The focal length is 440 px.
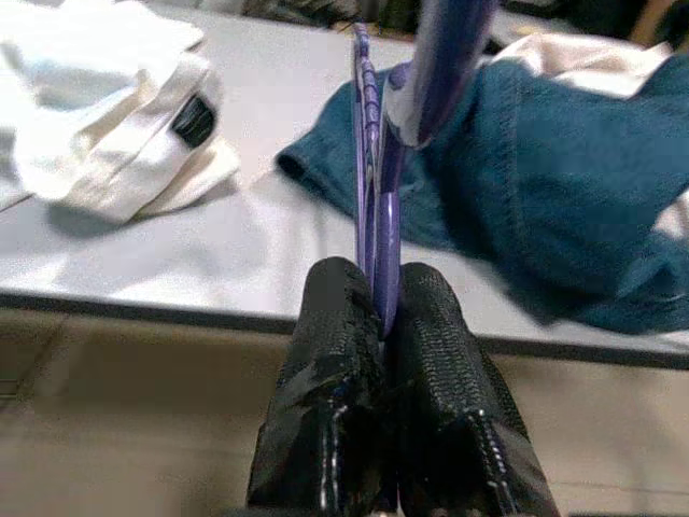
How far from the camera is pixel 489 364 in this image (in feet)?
0.221

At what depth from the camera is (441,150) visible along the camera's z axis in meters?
0.282

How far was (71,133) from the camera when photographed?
0.730 feet

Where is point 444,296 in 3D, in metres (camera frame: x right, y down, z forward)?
(0.018, 0.008, 0.077)

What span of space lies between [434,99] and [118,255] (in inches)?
9.28

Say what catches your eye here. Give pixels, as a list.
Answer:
- purple hanger (377, 162)

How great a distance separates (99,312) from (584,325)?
0.273m

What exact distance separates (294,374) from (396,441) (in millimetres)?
19

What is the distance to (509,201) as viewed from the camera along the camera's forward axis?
9.51 inches

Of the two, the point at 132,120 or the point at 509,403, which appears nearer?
the point at 509,403

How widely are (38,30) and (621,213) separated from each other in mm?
311

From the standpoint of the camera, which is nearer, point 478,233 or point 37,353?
point 478,233

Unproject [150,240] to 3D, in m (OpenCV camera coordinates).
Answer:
(-0.115, -0.008, 0.257)

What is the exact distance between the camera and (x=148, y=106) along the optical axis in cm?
23.2

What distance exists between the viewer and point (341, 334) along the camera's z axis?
6.4 centimetres

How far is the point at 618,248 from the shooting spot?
0.695 ft

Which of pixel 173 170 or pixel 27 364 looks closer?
pixel 173 170

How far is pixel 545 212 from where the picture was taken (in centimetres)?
22.8
